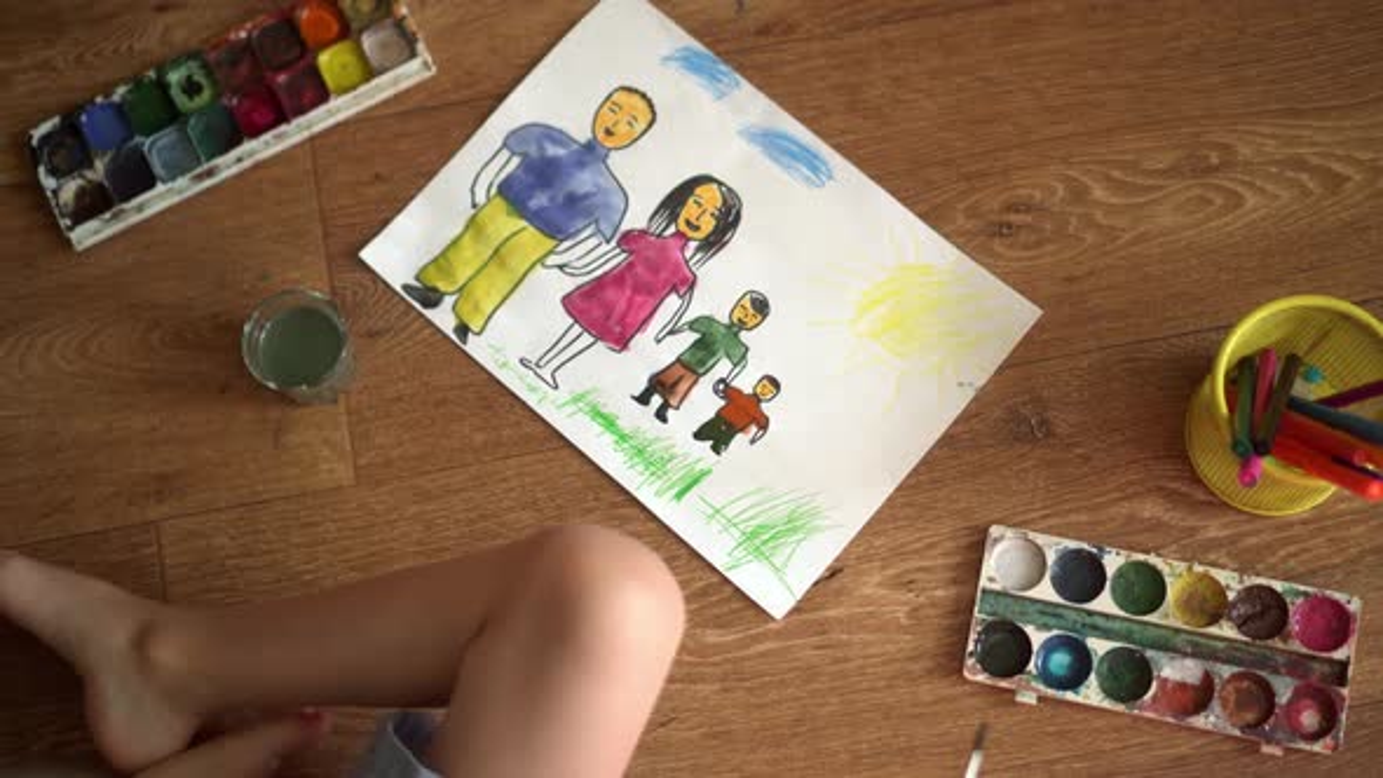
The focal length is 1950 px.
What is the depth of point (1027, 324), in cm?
107.8
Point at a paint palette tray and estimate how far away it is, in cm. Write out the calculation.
Location: (1166, 638)
Endpoints: (978, 601), (1349, 680)
Size in the image = sqrt((1349 - 978)^2 + (680 - 601)^2) = 379 px
Real size: about 20.3 cm
Distance = focal length * real size / size in the image = 1950 * 20.3 / 379 = 104.4 cm
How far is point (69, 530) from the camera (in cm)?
107.4
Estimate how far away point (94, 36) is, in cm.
110.6
